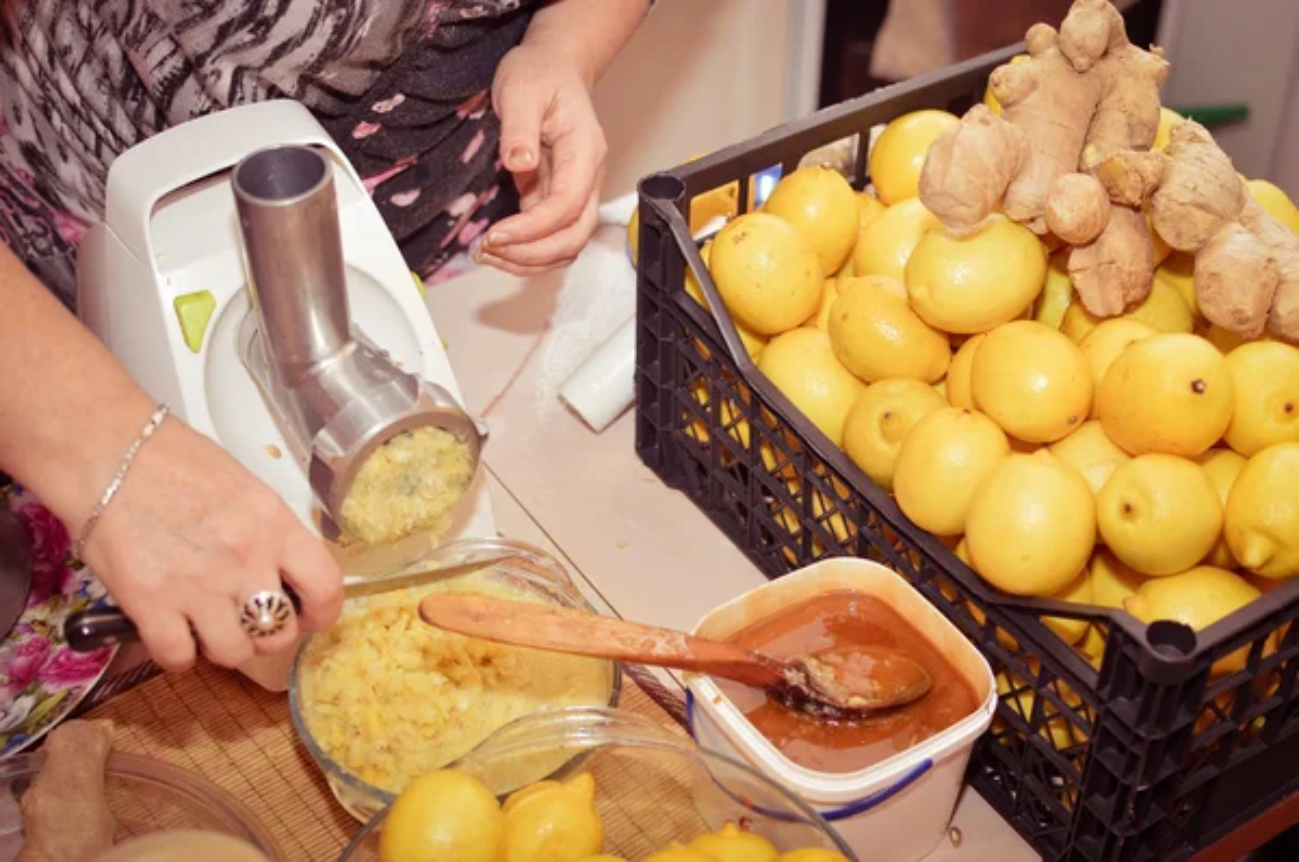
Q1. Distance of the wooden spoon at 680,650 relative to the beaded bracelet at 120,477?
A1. 266 millimeters

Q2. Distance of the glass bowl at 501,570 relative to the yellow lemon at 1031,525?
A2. 278 millimeters

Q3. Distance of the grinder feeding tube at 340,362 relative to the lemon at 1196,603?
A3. 412 millimeters

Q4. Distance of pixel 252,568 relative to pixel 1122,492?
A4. 404 millimeters

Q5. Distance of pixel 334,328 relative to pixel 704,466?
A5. 295 millimeters

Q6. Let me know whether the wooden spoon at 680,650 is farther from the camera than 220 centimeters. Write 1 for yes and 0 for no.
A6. 0

